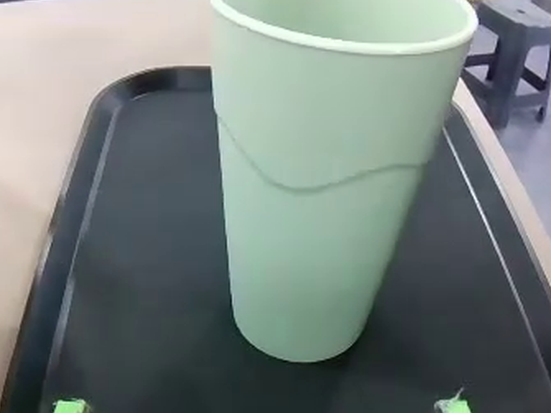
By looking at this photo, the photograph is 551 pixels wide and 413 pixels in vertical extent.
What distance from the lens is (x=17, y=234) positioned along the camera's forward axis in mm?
322

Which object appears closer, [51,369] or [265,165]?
[265,165]

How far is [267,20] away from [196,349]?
0.148 metres

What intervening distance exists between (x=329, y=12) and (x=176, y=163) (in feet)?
0.574

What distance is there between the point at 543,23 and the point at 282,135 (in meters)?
2.058

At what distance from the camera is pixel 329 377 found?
25.8 centimetres

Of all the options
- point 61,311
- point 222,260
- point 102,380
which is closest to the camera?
point 102,380

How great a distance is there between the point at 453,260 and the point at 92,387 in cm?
20.1

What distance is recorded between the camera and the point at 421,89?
0.168 m

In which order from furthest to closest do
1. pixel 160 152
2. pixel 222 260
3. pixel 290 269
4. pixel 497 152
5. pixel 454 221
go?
pixel 497 152 → pixel 160 152 → pixel 454 221 → pixel 222 260 → pixel 290 269

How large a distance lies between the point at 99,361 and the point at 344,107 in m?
0.167

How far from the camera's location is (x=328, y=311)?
23.8 cm

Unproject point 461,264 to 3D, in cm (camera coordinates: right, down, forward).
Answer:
(10.4, 3.1, 32.0)

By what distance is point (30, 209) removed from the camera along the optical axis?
34.0 cm

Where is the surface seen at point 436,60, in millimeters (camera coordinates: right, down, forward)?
(45, -42, 162)

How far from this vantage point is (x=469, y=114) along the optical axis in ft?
1.464

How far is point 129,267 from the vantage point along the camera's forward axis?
302mm

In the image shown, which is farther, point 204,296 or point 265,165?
point 204,296

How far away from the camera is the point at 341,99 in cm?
16.5

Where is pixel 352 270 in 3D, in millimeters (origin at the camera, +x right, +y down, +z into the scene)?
(29, 24, 223)

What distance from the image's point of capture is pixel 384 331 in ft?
0.921

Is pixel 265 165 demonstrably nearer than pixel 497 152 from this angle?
Yes

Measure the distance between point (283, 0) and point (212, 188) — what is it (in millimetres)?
158
